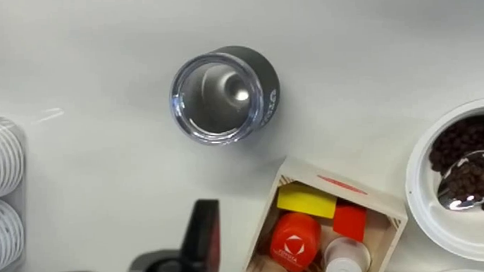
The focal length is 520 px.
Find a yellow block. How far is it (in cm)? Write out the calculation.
Location: (300, 198)
Opposite edges: (278, 193), (335, 205)
Span in pixels = √((335 − 278)² + (205 − 193)²) = 58 px
True span ≈ 6.0 cm
Distance = focal length × true span ÷ span in pixels = 520 × 6.0 ÷ 58 = 53.8 cm
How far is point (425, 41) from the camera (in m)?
0.513
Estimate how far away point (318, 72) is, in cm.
54.0
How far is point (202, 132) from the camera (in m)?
0.450
